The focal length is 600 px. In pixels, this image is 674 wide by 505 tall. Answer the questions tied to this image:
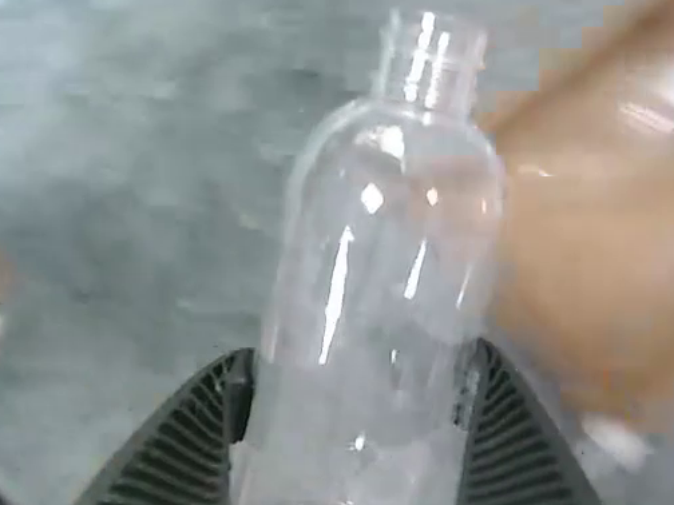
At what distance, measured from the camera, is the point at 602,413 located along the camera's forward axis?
269 mm

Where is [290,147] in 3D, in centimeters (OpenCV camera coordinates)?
(-2.0, -4.7, 27.2)

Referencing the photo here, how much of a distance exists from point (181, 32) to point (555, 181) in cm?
18.1

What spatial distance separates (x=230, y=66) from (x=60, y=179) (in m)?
0.09

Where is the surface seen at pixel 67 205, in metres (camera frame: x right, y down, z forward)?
(-0.117, -0.021, 0.272)

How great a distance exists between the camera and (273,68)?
27.3 centimetres

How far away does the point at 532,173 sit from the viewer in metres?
0.27

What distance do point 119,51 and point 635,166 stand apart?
0.24m

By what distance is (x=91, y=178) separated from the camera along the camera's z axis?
273 millimetres

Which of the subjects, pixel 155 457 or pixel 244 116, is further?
pixel 244 116

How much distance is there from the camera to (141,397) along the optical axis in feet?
0.88

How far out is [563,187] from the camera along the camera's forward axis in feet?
0.90

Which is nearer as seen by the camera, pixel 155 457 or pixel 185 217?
pixel 155 457

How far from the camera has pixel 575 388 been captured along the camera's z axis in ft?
0.89

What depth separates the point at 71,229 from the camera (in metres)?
0.27

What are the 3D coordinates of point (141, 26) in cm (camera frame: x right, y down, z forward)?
(-8.5, -9.9, 27.4)

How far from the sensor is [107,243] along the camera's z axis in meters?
0.27

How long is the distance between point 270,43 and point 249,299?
0.12 m

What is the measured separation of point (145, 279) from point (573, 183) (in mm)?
198

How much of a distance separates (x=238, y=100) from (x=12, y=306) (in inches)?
5.21
